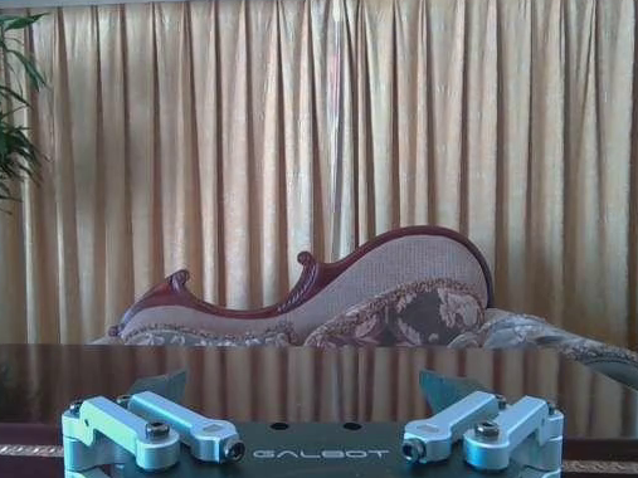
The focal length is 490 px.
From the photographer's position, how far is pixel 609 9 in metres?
2.781

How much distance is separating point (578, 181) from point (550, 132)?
0.996 ft

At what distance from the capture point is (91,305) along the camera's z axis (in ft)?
8.949

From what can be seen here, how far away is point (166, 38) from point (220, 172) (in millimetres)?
802

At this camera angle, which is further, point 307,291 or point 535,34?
point 535,34

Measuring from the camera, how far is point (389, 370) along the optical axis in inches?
32.17

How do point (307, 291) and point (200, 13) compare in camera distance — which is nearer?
point (307, 291)

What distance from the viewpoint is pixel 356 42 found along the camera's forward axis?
2751 millimetres

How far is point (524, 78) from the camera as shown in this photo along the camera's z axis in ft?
9.027

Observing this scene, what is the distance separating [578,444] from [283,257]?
2228 millimetres

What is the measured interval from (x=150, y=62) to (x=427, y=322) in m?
2.053

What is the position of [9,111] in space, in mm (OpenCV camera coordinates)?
(-1745, -724, 2670)

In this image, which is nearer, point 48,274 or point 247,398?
point 247,398

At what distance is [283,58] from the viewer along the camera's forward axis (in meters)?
2.726

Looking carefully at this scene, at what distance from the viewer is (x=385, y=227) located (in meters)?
2.751

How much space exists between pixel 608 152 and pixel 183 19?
2412mm

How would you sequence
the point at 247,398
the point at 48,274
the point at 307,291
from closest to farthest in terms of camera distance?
1. the point at 247,398
2. the point at 307,291
3. the point at 48,274

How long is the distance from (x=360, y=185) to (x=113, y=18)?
1.662 m

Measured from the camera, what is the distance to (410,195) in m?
2.768

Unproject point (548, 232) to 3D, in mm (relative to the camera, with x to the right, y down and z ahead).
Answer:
(1229, -33, 2749)

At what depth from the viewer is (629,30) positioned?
9.043ft

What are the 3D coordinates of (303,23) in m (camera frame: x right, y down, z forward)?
(-0.086, -1.164, 2.716)

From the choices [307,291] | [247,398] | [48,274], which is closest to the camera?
[247,398]
